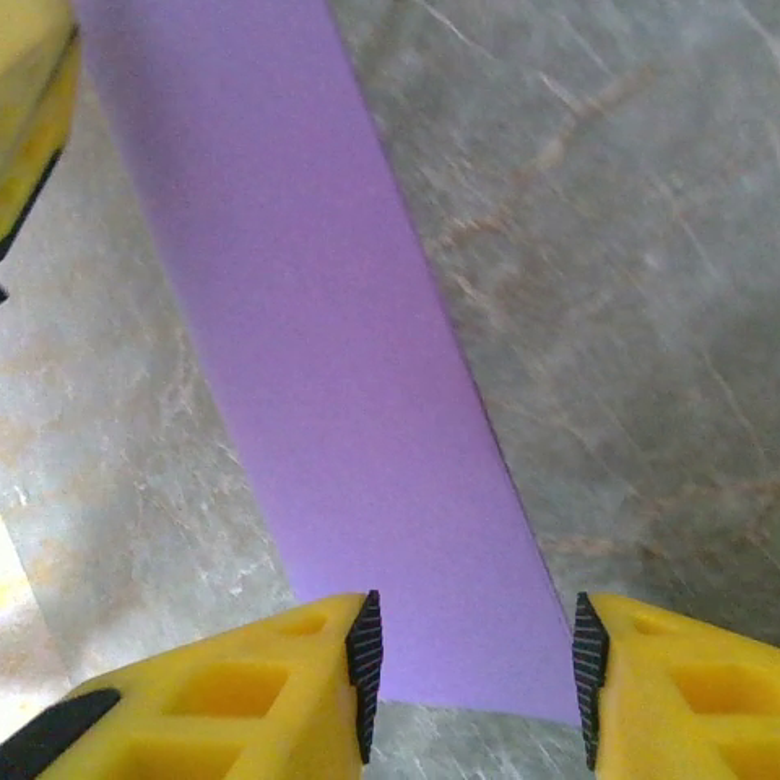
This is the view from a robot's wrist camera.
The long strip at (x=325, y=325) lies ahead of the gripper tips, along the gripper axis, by 0.057m.
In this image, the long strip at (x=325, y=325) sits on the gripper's left.
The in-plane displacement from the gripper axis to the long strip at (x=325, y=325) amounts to 0.032m to the left and 0.025m up.
